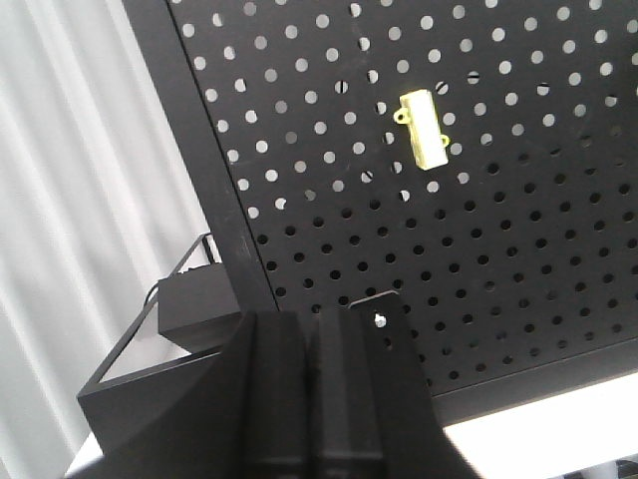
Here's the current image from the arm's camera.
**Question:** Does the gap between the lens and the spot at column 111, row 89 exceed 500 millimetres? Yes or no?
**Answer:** yes

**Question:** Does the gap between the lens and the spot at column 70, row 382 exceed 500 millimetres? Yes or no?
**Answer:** yes

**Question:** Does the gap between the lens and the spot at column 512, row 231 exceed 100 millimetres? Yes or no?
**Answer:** yes

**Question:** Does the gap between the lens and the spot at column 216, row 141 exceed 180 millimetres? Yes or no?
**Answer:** yes

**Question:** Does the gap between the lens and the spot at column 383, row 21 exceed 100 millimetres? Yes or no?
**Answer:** yes

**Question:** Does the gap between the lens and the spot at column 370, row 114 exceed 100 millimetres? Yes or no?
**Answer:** yes

